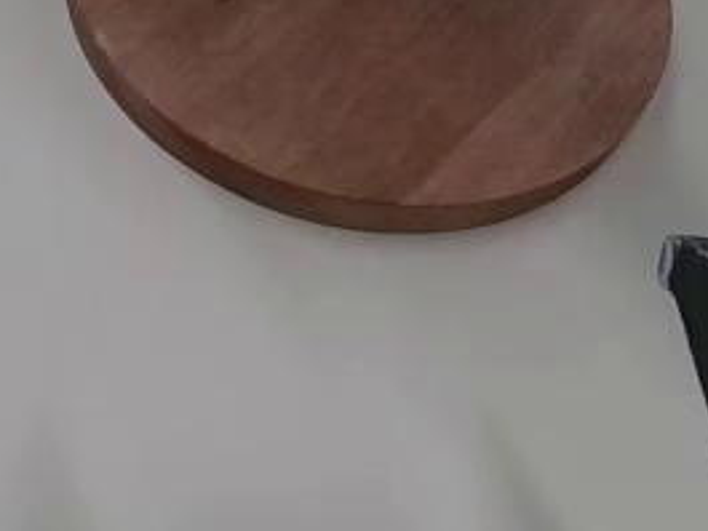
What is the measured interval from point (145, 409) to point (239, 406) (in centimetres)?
1.7

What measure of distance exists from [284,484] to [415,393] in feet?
0.106

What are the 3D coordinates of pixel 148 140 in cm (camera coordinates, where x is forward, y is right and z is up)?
(22.0, -4.3, 2.7)

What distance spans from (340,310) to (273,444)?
0.104ft

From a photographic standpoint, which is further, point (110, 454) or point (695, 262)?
point (110, 454)

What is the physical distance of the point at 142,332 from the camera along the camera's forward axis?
20.0 cm

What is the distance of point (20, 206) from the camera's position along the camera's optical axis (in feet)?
0.675

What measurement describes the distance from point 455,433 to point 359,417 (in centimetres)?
1.8

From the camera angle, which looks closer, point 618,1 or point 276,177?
point 276,177

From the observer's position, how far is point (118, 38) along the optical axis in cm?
21.5

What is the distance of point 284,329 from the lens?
207mm

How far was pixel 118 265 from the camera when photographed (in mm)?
205

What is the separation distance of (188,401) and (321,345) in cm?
2.9

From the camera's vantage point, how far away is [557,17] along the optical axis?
24.4 cm

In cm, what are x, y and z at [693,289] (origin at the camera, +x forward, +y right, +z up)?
(10.5, 3.1, -0.2)

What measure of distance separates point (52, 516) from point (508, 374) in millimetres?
91

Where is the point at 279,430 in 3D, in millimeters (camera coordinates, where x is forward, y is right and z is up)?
(196, -14, -30)

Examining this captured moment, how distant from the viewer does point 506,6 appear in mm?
242

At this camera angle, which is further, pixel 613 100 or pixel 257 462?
pixel 613 100

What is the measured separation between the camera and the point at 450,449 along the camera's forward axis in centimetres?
20.3

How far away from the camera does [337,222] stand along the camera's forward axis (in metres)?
0.218

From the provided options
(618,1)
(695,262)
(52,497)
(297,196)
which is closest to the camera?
(695,262)

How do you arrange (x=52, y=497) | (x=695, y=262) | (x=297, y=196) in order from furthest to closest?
(x=297, y=196)
(x=52, y=497)
(x=695, y=262)
